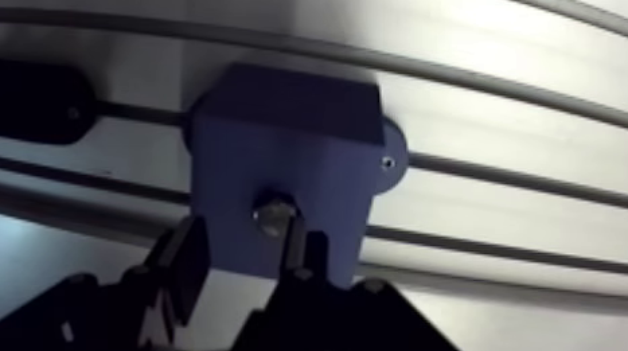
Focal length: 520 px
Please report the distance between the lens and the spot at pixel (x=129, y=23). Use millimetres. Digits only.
254
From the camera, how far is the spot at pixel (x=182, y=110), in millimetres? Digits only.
270
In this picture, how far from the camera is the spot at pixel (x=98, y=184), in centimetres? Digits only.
30.0
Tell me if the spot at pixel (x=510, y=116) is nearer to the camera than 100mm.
No.
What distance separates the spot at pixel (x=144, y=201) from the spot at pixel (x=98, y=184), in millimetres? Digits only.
32
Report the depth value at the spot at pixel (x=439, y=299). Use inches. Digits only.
12.1
